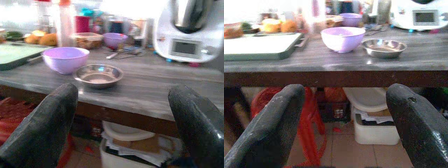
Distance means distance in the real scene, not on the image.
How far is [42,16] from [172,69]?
2.528 ft

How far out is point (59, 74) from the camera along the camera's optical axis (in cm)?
40.6

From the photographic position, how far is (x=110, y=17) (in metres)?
0.869

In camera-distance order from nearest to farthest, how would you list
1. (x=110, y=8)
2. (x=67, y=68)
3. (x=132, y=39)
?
(x=67, y=68) < (x=132, y=39) < (x=110, y=8)

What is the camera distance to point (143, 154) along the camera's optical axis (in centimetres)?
55.0

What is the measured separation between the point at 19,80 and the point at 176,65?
52.1 centimetres

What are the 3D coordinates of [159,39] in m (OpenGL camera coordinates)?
(0.222, 0.196, -0.655)

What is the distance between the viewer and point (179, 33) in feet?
2.101

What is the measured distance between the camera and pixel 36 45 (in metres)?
0.679

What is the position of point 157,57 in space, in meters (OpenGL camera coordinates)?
(0.200, 0.108, -0.613)

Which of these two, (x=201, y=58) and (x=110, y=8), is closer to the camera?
(x=201, y=58)

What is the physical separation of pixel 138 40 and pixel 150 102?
0.450 meters

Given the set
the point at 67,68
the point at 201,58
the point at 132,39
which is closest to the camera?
the point at 67,68

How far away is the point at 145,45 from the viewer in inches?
28.42

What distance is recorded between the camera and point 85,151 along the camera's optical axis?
98.3 cm

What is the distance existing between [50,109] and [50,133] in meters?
0.010

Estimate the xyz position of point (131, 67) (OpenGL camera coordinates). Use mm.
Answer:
(68, 50, -490)

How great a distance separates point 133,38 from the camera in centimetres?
71.1

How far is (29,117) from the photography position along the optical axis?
6.1 cm

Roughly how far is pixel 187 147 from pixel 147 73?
1.274 feet

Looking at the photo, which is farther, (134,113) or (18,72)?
(18,72)

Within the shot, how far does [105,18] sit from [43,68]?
0.579 m

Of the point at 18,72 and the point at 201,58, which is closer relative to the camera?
the point at 18,72
